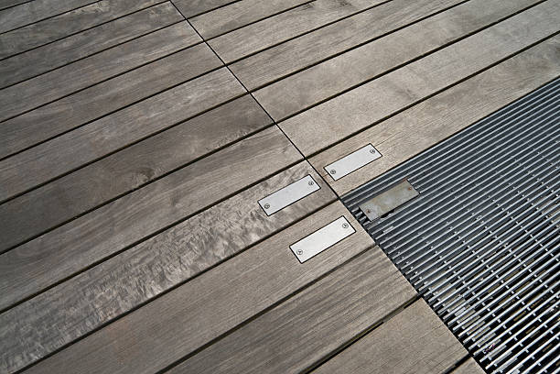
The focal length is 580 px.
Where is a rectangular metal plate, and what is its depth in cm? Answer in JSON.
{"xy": [322, 239], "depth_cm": 101.1}
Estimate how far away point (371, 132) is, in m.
1.156
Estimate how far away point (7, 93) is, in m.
1.267
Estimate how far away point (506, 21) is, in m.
1.370
